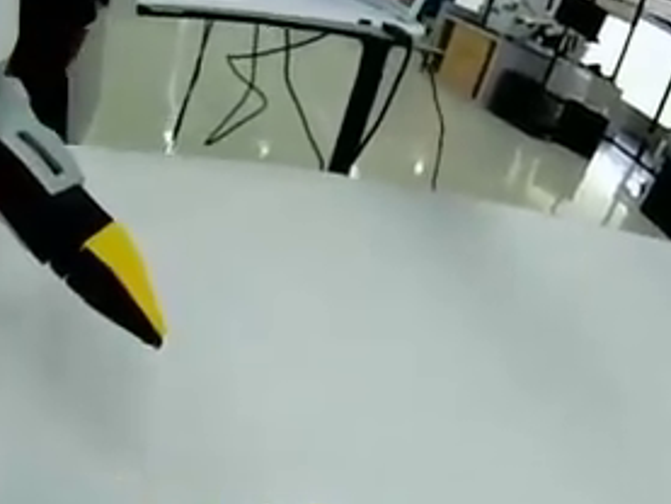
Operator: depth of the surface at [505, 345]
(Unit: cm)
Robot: about 33.2 centimeters
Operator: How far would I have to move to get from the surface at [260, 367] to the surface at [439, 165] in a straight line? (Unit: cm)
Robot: about 294.1 centimeters
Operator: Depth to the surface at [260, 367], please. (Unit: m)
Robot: about 0.250 meters
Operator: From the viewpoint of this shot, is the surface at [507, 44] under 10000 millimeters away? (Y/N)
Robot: Y
